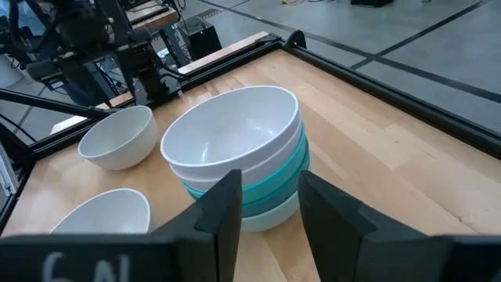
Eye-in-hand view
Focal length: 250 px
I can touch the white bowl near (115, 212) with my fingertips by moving 201 millimetres to the left, 164 millimetres down and 199 millimetres forward.
